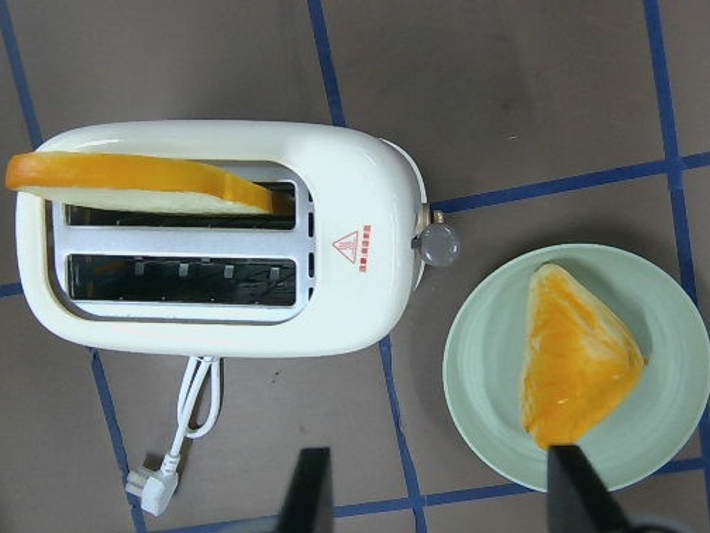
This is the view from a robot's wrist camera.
1. depth from camera for pixel <505, 464>
A: 52.1 centimetres B: 35.5 centimetres C: 24.2 centimetres
A
2. Estimate the distance that separates pixel <505, 464> and pixel <157, 387>.
A: 43.9 centimetres B: 29.6 centimetres
B
3. What's the camera depth reading for pixel <299, 488>?
A: 2.9 centimetres B: 6.3 centimetres C: 13.6 centimetres D: 29.4 centimetres
C
4. Of pixel <495, 274> and pixel <117, 432>, which has the smaller depth?
A: pixel <495, 274> B: pixel <117, 432>
A
5. Which one is closer up, pixel <612, 89> or pixel <9, 192>?
A: pixel <612, 89> B: pixel <9, 192>
A
6. How far away does pixel <157, 387> sit from the point where this was shot?
A: 115.6 centimetres B: 57.0 centimetres
B
7. need distance pixel <117, 432> to pixel <612, 89>
A: 23.7 centimetres B: 49.3 centimetres
B
8. If you stretched a string from pixel <299, 488> straight to pixel <9, 192>, how long would it be?
A: 86.0 centimetres B: 50.9 centimetres
B
